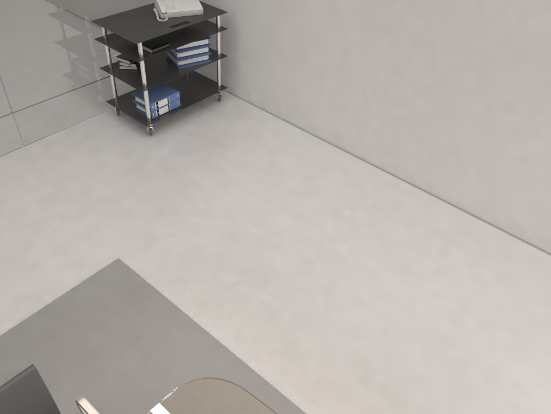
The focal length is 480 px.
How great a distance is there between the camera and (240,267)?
10.3ft

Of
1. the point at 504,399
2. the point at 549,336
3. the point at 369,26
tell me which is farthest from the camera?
the point at 369,26

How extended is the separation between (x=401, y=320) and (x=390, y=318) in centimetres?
7

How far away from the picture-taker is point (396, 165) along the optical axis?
3932 millimetres

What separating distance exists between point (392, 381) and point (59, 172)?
2.86 metres

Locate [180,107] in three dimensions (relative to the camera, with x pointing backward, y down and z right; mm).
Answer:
(-4295, -893, -855)

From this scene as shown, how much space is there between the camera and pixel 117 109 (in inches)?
170

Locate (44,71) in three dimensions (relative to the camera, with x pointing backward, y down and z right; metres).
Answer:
(-3.77, -1.07, -1.82)

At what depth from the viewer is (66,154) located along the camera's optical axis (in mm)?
3898

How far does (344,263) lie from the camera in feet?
10.6

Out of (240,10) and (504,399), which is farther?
(240,10)

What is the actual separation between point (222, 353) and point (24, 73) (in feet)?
8.67

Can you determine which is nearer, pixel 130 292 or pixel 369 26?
pixel 130 292

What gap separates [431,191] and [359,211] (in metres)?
0.67

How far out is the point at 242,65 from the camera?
452 centimetres

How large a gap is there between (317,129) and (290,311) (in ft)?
6.39

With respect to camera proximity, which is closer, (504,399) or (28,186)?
(504,399)

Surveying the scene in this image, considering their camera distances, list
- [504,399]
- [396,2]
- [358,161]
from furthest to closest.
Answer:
1. [358,161]
2. [396,2]
3. [504,399]

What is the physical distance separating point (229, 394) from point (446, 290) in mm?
1884

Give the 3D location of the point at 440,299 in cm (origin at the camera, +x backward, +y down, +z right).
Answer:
(-306, 59, 106)

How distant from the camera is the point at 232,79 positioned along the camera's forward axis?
15.4ft

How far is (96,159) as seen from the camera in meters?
3.87

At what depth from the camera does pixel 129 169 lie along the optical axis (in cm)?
381
